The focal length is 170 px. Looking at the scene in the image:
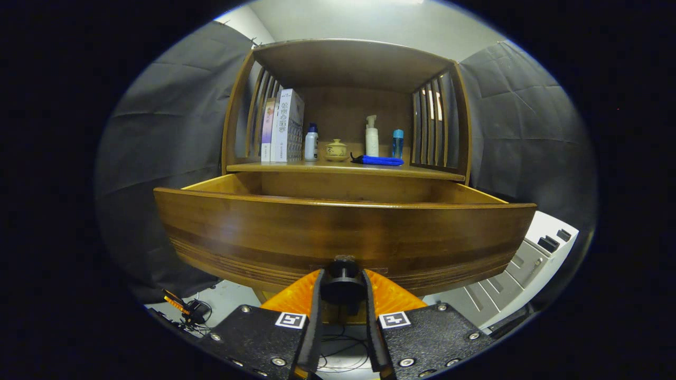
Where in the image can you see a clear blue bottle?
(397,143)

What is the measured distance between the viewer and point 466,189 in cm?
27.8

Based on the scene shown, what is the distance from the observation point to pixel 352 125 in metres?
0.61

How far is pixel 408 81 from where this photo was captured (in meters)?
0.45

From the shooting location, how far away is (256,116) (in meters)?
0.40

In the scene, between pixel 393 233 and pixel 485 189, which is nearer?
pixel 393 233

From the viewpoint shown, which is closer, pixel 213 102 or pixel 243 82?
pixel 243 82

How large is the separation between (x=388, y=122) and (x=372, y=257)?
0.62 meters

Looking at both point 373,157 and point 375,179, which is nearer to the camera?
point 375,179

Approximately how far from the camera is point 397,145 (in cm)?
54.1

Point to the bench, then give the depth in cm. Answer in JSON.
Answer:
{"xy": [317, 167], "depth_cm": 31.6}

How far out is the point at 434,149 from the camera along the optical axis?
0.45 m

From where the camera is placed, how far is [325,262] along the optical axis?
0.15 meters

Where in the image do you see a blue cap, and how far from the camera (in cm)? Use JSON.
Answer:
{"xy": [313, 128], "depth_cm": 49.2}

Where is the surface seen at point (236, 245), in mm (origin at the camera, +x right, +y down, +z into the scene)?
(-113, 60, 153)

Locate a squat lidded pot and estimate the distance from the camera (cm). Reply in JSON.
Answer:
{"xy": [336, 150], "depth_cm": 51.7}

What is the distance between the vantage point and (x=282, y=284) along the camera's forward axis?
0.520ft

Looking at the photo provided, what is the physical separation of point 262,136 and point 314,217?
44.7 cm

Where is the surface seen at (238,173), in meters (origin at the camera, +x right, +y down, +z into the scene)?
(-0.232, -0.060, 0.338)

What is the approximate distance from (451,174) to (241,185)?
1.576 feet

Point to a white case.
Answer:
(533, 258)

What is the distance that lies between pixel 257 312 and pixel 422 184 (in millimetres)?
461

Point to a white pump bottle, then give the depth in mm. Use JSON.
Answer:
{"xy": [372, 136], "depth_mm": 537}
